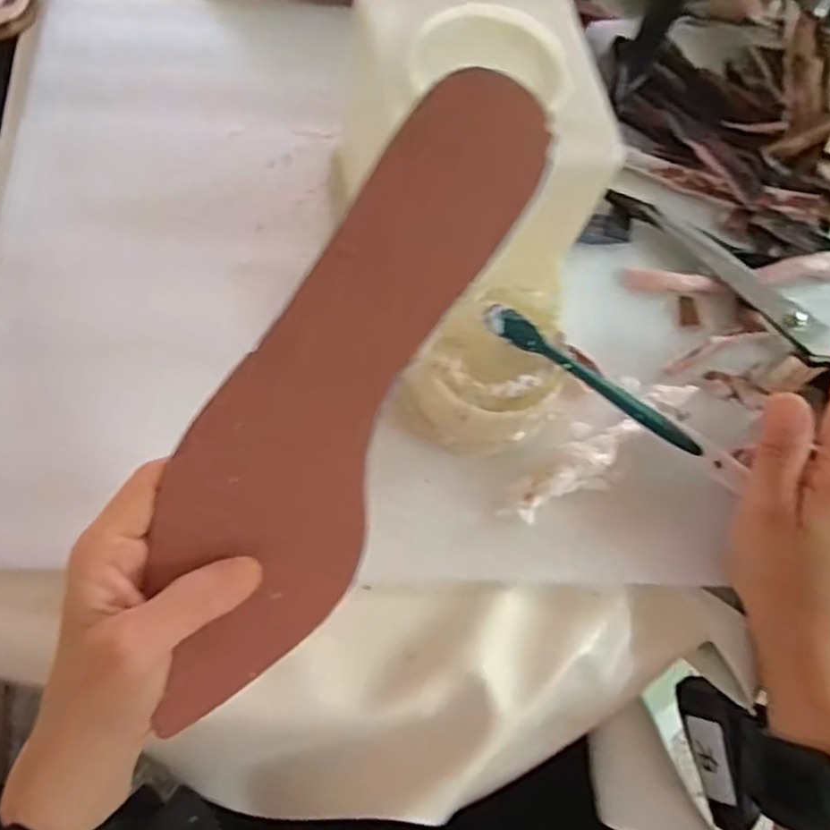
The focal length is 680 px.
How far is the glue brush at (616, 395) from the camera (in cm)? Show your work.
Edge pixels: (486, 312), (701, 446)
Real size across the line of sight ≈ 12.0 cm
Size in pixels = √((701 - 486)² + (446 - 312)²) = 253 px
Depth = focal length · real size / size in pixels = 680 · 12.0 / 253 = 32.3 cm
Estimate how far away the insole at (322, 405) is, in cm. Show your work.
Edge pixels: (478, 67), (161, 739)
Real size across the line of sight ≈ 28.0 cm
Size in pixels = √((478 - 161)² + (739 - 67)²) = 743 px
Depth = focal length · real size / size in pixels = 680 · 28.0 / 743 = 25.6 cm
